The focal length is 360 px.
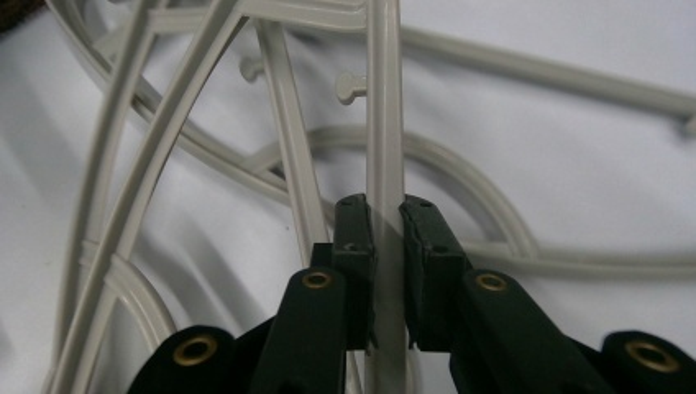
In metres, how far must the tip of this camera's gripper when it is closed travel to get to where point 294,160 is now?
0.038

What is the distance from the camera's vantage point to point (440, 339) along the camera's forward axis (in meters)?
0.072

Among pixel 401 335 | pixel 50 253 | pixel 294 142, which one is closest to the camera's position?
pixel 401 335

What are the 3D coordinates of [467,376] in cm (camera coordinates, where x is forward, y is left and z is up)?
(6.3, -2.1, -3.2)

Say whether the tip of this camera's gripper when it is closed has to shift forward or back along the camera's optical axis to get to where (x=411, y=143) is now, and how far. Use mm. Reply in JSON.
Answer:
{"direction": "forward", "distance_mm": 46}

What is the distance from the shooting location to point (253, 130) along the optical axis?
6.77 inches

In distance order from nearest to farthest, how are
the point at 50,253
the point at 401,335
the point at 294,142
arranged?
the point at 401,335 → the point at 294,142 → the point at 50,253

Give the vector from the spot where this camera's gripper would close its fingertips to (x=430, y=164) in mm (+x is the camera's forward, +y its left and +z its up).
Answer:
(47, -28, 21)

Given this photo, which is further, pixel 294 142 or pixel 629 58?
pixel 629 58

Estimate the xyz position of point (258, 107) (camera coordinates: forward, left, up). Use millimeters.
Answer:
(177, 44, 44)

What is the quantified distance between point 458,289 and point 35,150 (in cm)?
21.2

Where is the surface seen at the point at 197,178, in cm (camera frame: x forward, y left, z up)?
(16.5, 6.9, 0.9)

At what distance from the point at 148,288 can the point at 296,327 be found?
103 mm

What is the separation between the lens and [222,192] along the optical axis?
0.162m

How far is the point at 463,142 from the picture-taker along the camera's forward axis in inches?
6.42

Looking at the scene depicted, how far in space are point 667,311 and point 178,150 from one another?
8.49 inches

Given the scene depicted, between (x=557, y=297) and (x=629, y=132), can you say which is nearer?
(x=557, y=297)

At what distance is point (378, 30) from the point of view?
0.307 feet

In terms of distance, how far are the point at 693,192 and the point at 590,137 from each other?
4.5cm

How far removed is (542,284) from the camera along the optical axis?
14.0 centimetres

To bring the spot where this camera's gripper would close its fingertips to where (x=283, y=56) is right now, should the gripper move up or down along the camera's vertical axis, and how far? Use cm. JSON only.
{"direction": "up", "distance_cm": 6.0}

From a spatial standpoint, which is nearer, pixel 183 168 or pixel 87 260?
pixel 87 260

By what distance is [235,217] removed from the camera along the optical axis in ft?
0.516

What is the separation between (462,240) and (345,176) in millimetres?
57

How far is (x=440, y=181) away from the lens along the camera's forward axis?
15.7 centimetres

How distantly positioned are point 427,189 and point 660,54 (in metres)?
0.137

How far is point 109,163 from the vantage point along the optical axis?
0.155 m
